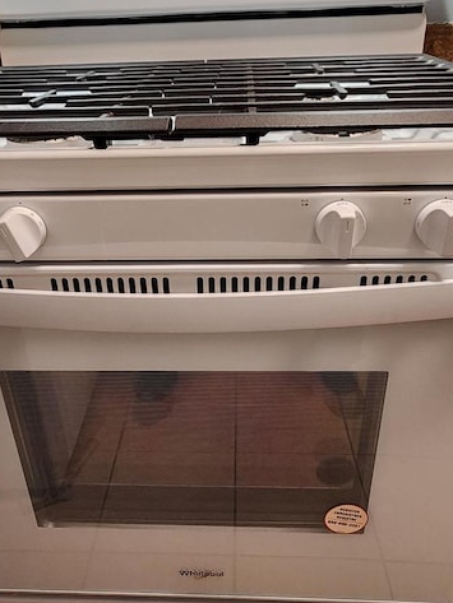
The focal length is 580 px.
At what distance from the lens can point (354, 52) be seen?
1.05 metres

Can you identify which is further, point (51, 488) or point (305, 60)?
point (305, 60)

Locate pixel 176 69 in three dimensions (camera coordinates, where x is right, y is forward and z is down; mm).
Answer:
(-82, 952, -382)

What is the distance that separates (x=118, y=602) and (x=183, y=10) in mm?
982

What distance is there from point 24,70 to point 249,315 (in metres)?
0.72

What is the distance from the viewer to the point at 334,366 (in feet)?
2.12

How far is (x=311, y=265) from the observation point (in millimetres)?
602

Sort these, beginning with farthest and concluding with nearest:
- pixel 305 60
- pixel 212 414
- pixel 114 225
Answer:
pixel 305 60
pixel 212 414
pixel 114 225

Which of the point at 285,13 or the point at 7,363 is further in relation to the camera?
the point at 285,13

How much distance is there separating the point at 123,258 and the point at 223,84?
0.32 m

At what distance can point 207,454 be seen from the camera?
0.74 m

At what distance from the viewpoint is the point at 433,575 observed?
812mm

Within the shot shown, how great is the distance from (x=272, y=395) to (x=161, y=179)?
28cm

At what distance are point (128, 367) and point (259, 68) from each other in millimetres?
550

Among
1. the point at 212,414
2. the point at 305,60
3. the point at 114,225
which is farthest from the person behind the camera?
the point at 305,60

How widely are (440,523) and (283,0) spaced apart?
86 centimetres

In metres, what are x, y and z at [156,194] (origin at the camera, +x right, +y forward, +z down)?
(-0.07, 0.58, -0.11)

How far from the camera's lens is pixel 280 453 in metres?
0.74

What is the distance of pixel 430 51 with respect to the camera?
113cm

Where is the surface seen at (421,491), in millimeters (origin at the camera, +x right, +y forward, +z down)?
(244, 733, 238)

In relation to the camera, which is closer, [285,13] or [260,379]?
[260,379]

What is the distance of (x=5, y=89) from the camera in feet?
2.66

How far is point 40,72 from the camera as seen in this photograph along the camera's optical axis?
99 cm
